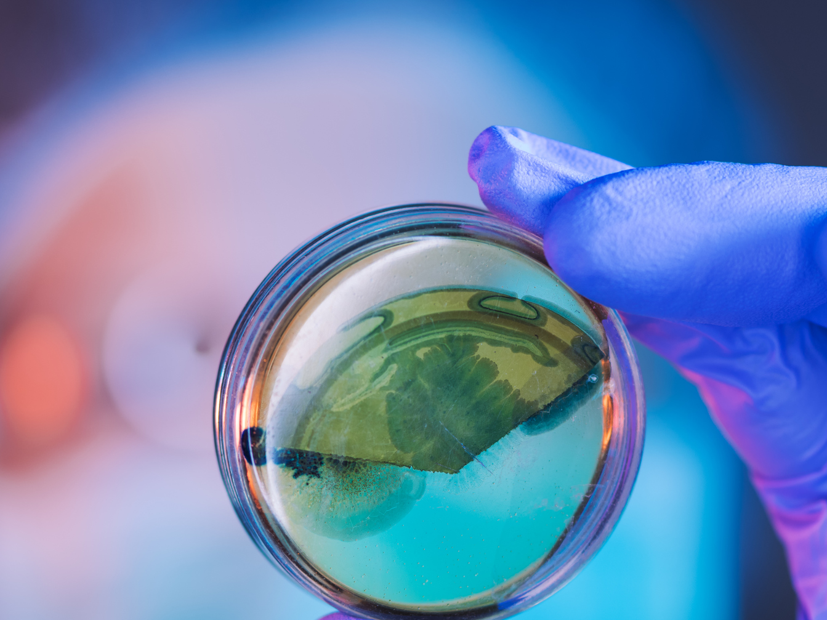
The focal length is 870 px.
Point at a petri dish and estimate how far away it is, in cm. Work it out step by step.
Location: (425, 416)
Edge pixels: (237, 322), (617, 510)
Apparent size = √((617 - 237)² + (510 - 322)²) = 424 px
Physical size ≈ 5.8 cm
Distance = focal length × physical size / apparent size = 870 × 5.8 / 424 = 11.9 cm
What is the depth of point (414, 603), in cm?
12.6
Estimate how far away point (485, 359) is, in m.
0.115
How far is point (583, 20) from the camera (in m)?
0.167
